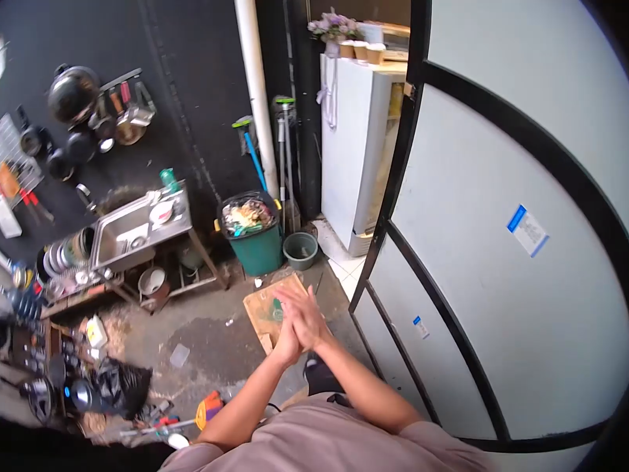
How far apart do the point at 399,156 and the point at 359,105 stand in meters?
0.536

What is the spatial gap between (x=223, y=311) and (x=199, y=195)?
85.1 cm

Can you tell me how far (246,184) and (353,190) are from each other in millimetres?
737

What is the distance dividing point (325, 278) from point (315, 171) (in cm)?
78.7

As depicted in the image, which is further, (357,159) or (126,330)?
(126,330)

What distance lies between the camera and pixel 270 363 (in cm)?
42.0

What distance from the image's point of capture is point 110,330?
1.351 meters

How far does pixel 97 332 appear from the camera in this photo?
1.257 meters

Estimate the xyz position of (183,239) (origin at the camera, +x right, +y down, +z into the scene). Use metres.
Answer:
(-0.891, 0.029, 1.475)

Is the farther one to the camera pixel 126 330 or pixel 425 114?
pixel 126 330

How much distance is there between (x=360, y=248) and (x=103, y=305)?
7.322 ft

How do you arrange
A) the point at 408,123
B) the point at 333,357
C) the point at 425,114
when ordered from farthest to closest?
the point at 408,123, the point at 425,114, the point at 333,357

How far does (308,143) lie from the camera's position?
1.502 metres

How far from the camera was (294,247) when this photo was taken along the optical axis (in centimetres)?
183.5

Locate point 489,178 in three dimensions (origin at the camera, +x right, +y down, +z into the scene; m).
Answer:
(0.409, -0.128, 0.439)

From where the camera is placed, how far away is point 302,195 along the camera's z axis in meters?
1.830

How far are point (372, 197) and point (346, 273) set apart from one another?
632 mm

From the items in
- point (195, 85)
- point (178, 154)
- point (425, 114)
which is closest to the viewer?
point (425, 114)

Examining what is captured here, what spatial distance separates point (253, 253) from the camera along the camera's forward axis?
1.617 m

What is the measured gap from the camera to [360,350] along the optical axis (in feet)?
4.595

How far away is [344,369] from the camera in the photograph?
0.420 meters

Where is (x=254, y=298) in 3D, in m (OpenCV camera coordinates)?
(-0.429, 0.457, 1.672)

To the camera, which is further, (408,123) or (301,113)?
(301,113)
